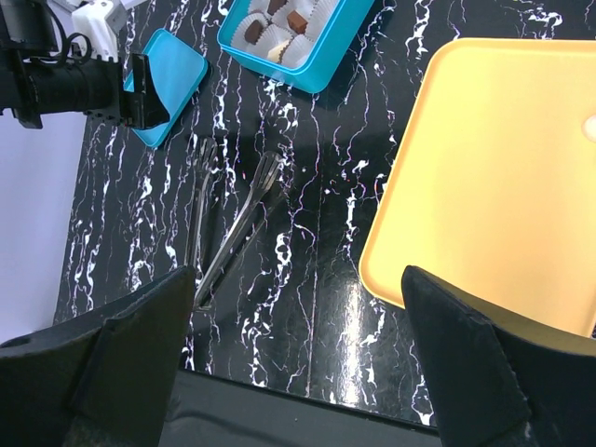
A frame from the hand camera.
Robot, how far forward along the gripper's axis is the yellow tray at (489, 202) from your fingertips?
Around 17.9 centimeters.
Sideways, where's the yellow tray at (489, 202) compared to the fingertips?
Right 19.6 centimeters.
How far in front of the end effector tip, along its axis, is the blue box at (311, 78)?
Around 37.3 centimeters.
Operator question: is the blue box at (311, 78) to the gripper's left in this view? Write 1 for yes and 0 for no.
0
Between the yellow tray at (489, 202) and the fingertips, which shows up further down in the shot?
The fingertips.
